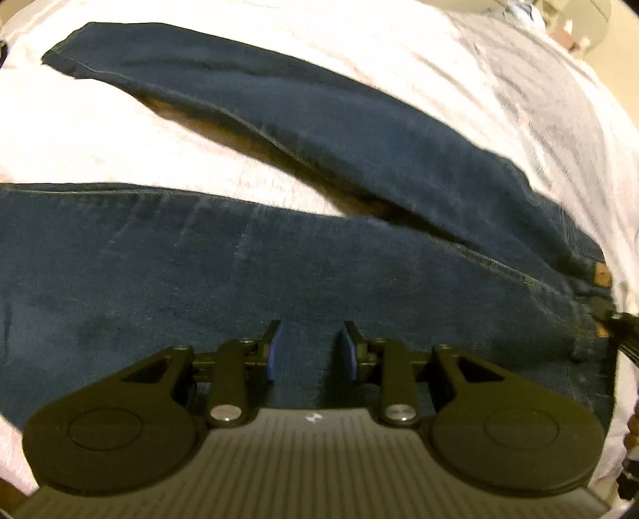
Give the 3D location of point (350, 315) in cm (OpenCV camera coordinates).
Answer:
(2.1, 3.0, 17.1)

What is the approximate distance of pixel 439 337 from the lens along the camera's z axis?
6.73 inches

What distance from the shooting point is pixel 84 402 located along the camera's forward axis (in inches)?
2.12

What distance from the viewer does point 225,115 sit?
24.3 cm

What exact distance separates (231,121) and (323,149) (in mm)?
89

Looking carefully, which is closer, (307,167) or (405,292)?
(405,292)

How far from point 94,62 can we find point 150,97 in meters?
0.150

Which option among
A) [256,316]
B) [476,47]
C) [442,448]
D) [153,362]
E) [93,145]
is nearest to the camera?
[442,448]

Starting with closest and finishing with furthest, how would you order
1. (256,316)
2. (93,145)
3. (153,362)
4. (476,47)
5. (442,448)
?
(442,448), (153,362), (256,316), (93,145), (476,47)

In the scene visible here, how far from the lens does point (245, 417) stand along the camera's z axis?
0.063 meters

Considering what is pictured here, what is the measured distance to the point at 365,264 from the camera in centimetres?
18.3

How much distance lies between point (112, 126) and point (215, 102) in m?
0.108

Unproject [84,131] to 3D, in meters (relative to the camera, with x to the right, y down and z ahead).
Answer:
(-0.228, -0.131, 0.211)

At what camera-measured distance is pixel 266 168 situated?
0.237 m

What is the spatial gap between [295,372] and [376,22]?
65.7 centimetres

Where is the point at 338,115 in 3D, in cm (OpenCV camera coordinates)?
(2.3, -14.5, 26.8)

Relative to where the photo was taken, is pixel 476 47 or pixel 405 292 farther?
pixel 476 47

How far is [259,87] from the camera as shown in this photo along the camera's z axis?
0.273 metres

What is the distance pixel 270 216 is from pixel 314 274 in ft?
0.156

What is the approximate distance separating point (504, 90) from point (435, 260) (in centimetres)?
61.1

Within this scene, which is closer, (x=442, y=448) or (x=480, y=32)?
(x=442, y=448)

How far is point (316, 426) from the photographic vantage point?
0.061 metres

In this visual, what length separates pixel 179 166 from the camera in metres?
0.220
